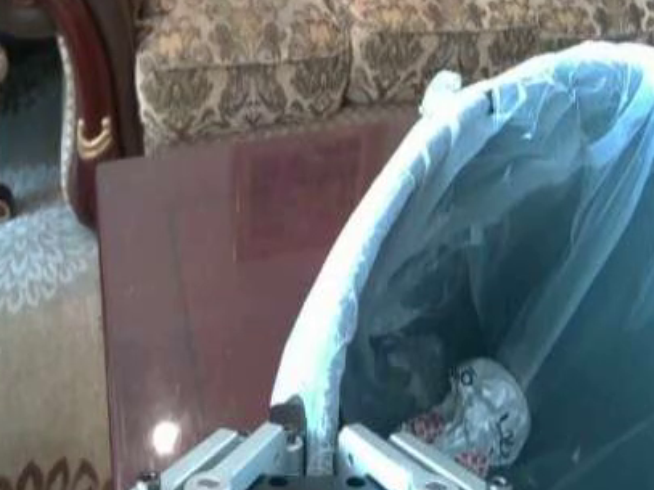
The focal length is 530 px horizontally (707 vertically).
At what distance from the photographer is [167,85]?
117.3cm

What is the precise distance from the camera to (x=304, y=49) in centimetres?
126.0

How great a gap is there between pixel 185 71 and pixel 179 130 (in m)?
0.114

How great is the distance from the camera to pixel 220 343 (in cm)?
65.6

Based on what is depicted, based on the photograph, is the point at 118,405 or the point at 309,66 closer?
the point at 118,405

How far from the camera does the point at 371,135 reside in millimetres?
933

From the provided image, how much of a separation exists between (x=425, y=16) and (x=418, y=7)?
0.085 feet

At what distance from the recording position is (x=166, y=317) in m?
0.666

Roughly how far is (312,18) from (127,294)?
2.659 ft

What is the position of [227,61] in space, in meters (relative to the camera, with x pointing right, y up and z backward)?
(-0.232, 0.319, -1.194)

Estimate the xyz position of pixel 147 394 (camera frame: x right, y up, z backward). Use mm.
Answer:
(-214, -133, -603)

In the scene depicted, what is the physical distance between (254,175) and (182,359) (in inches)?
11.33

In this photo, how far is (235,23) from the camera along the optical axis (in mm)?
1223

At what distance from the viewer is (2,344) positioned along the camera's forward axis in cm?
115.3

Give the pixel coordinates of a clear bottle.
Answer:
(479, 412)

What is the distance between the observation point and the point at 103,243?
71.8 cm

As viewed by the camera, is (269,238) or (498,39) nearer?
(269,238)

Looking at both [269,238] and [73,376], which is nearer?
[269,238]
